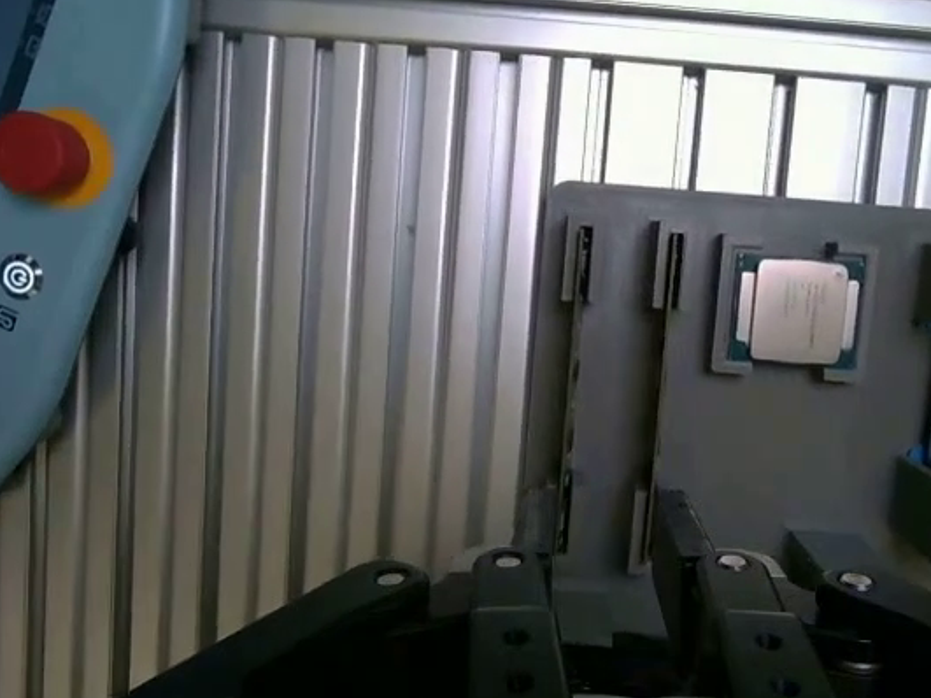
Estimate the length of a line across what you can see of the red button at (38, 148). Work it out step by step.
Real span ~ 2.9 cm
Endpoints: (38, 113), (38, 195)
Apparent span = 195 - 113 = 82 px
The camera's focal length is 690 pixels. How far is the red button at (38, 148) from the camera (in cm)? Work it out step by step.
Depth = focal length * real span / apparent span = 690 * 2.9 / 82 = 24.4 cm
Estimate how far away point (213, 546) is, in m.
0.314
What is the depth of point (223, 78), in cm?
30.0
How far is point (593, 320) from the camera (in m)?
0.297
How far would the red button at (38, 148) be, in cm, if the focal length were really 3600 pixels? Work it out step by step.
Depth = focal length * real span / apparent span = 3600 * 2.9 / 82 = 127.3 cm
